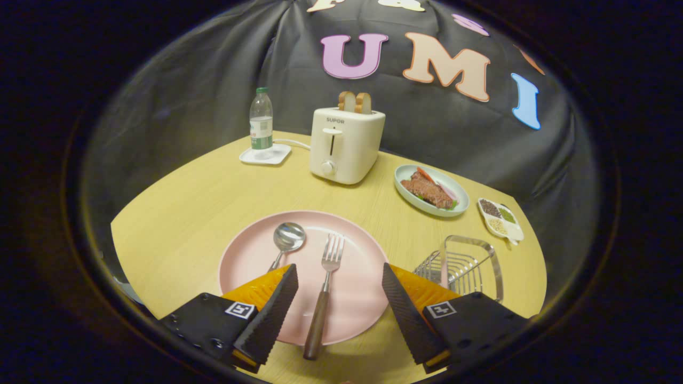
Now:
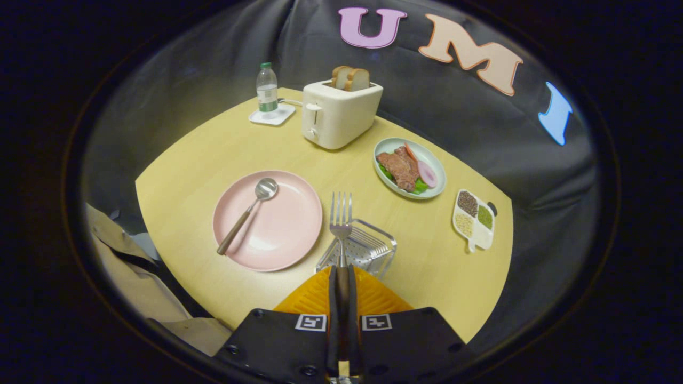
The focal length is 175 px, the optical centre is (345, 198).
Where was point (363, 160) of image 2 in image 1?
[385, 191]
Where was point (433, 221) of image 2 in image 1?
[472, 232]
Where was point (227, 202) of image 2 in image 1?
[237, 257]
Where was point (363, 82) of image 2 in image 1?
[368, 108]
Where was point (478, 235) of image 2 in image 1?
[511, 231]
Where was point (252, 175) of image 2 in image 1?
[266, 219]
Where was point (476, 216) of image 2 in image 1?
[501, 217]
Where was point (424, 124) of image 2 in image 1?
[417, 150]
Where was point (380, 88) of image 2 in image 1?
[382, 115]
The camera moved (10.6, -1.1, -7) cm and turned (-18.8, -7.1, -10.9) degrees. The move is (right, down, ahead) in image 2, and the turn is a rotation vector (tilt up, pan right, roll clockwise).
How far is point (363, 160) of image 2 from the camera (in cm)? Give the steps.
Match in image 1: (385, 191)
Lens distortion: too large to triangulate
Depth ~ 41.4 cm
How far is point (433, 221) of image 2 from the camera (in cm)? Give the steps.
Match in image 1: (472, 232)
Lens distortion: too large to triangulate
Depth ~ 34.2 cm
